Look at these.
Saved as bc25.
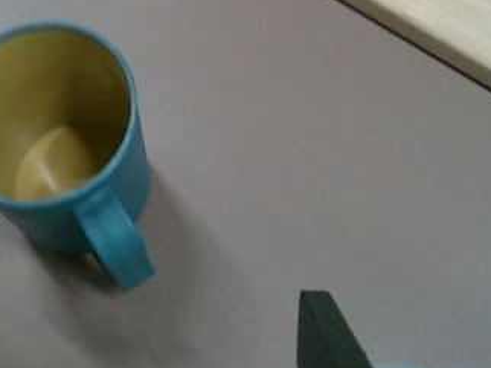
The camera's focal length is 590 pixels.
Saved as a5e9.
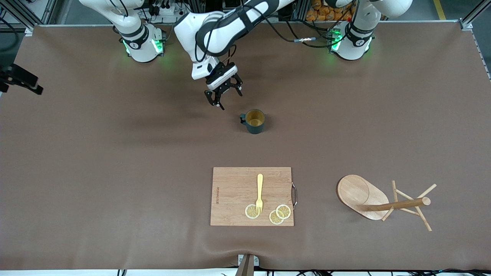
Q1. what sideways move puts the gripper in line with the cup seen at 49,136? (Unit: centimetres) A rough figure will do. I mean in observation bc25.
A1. 5cm to the left

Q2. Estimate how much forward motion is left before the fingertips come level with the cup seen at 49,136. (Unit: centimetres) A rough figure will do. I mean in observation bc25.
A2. 16cm

